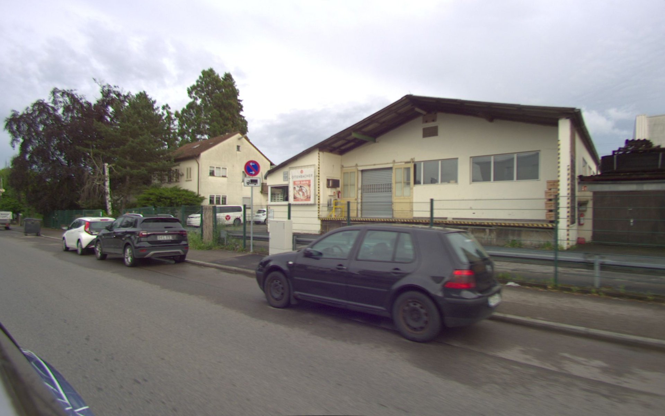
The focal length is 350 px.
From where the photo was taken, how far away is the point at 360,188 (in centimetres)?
2127

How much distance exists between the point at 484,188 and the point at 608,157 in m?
4.69

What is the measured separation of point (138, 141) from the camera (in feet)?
112

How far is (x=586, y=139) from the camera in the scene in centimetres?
1645

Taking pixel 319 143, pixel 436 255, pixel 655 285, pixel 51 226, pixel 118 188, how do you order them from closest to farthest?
pixel 436 255, pixel 655 285, pixel 319 143, pixel 51 226, pixel 118 188

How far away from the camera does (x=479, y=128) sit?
16.4 m

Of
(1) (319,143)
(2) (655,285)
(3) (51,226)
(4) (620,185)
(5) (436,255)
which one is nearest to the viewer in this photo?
(5) (436,255)

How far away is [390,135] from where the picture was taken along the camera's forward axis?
19.6 meters

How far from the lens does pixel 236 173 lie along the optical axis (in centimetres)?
3619

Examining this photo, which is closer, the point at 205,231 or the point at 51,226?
the point at 205,231

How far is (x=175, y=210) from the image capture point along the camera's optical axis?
29711 millimetres

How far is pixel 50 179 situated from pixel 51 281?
28766mm

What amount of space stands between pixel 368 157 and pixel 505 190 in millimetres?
7764

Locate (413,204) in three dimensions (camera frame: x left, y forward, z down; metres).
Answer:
(-4.64, 18.57, -0.12)

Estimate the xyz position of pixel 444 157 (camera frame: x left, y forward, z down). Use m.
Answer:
(-5.95, 17.53, -2.45)

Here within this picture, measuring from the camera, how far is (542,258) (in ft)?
22.8

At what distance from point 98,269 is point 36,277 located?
170cm

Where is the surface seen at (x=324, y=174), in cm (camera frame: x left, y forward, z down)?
(15, 2071, -185)

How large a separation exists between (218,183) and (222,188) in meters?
0.72

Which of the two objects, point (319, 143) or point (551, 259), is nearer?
point (551, 259)

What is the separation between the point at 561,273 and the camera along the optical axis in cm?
786

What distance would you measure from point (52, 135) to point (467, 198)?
34.9 metres

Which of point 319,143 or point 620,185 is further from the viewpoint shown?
point 319,143
